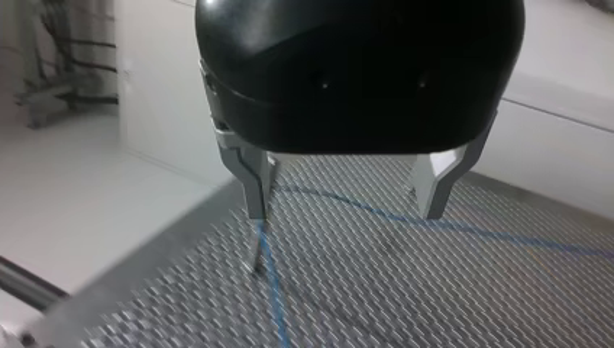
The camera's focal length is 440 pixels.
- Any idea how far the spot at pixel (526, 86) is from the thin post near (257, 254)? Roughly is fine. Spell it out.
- One hundred eleven centimetres
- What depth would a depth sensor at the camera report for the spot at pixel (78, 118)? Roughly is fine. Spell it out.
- Two hundred five centimetres
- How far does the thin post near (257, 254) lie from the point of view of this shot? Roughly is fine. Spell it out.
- Fifty-two centimetres
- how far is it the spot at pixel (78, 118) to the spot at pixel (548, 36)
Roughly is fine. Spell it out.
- One hundred ninety-four centimetres
